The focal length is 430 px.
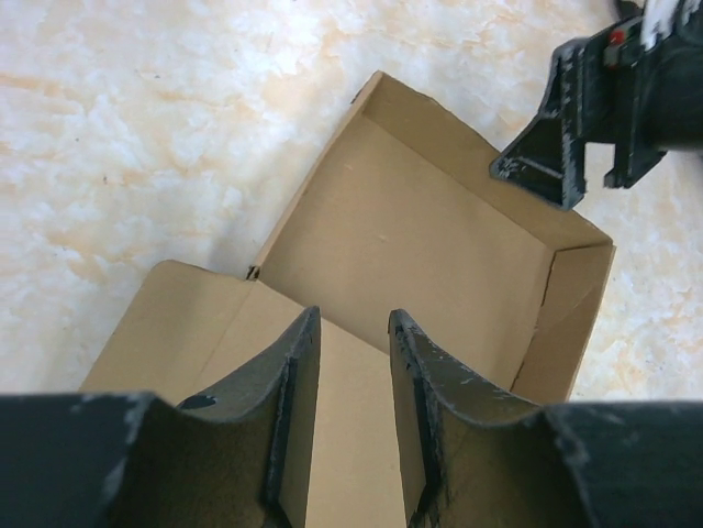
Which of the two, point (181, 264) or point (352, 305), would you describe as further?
point (352, 305)

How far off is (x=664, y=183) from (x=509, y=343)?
0.303 meters

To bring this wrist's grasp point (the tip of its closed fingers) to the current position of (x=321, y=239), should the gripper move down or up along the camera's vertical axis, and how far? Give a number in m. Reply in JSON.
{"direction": "up", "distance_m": 0.040}

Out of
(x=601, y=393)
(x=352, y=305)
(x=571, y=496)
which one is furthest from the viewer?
(x=601, y=393)

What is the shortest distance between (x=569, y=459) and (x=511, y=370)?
392mm

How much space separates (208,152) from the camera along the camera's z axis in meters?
0.334

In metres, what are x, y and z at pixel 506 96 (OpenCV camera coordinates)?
(0.157, -0.176, 0.446)

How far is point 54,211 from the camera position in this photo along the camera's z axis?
29.3 cm

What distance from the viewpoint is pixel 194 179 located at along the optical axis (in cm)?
32.7

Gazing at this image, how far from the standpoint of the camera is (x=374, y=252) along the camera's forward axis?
0.366m

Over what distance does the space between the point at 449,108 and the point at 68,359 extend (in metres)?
0.380

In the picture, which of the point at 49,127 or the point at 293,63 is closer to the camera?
the point at 49,127

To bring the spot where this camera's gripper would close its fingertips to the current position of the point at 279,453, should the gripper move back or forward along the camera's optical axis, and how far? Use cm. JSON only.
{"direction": "back", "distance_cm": 8.1}

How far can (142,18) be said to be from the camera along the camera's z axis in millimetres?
334

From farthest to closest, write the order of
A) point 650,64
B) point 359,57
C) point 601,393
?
point 601,393, point 359,57, point 650,64

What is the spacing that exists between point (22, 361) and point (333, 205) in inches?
9.51

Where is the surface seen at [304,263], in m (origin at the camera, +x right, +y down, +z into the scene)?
(-0.042, -0.001, 0.345)

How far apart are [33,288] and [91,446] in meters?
0.317

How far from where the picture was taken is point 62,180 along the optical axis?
29.7 centimetres

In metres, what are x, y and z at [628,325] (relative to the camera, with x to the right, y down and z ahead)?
(0.289, 0.064, 0.451)

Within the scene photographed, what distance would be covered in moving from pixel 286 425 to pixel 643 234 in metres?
0.531

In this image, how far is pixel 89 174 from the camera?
304 mm

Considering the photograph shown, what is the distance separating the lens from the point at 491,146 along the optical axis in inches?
13.78

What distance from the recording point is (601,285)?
1.208 ft

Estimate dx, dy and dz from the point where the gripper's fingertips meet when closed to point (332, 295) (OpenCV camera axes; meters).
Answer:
(-0.021, 0.006, 0.199)

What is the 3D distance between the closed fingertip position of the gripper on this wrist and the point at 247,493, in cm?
9.3
